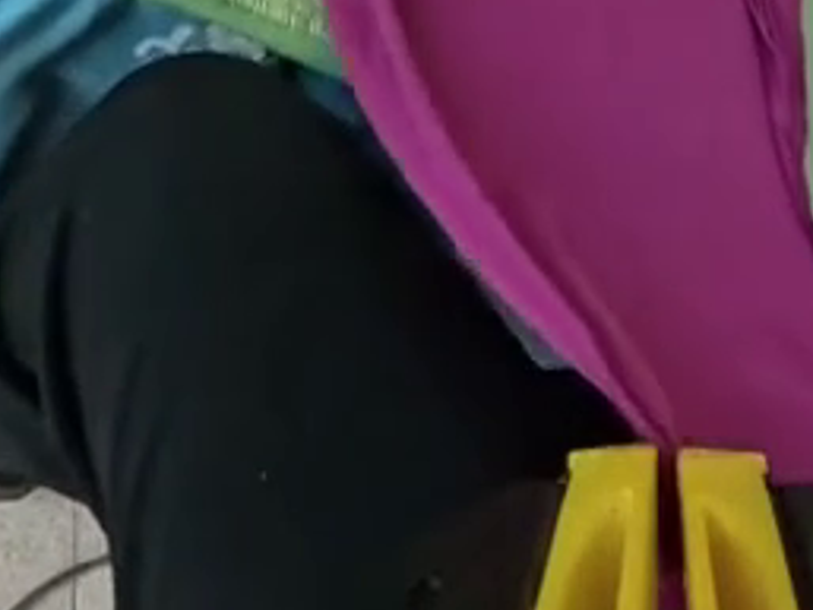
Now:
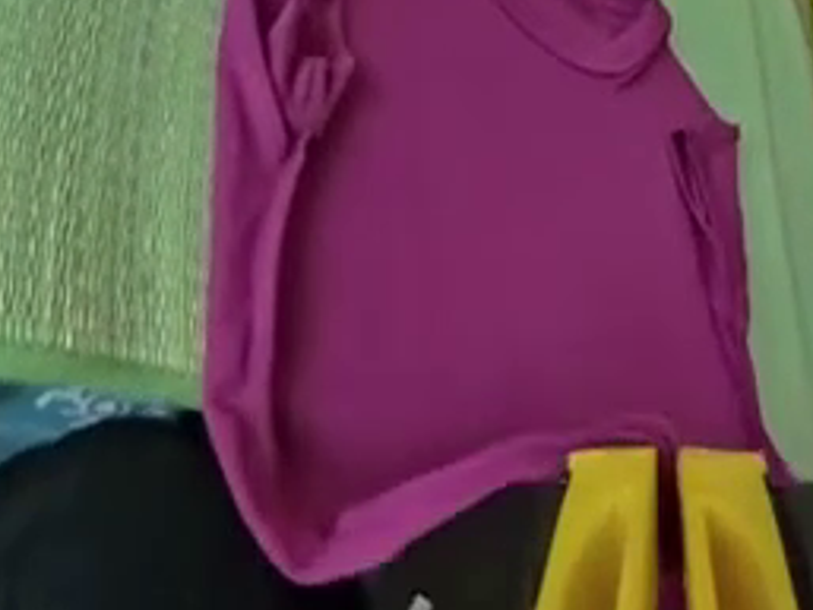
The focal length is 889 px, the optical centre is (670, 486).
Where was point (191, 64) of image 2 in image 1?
out of view
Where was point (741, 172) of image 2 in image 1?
[805, 7]
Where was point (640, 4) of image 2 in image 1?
out of view
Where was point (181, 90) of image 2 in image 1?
out of view
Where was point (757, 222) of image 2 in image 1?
out of view
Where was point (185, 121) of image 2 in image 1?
out of view
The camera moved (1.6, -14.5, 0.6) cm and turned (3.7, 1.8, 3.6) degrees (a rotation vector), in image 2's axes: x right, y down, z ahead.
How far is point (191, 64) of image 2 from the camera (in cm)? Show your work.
Same point in image 1: out of view, so can't triangulate
Estimated depth: about 43.5 cm
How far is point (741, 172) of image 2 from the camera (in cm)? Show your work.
Same point in image 1: (805, 7)
Lens distortion: too large to triangulate
Estimated depth: about 108.0 cm
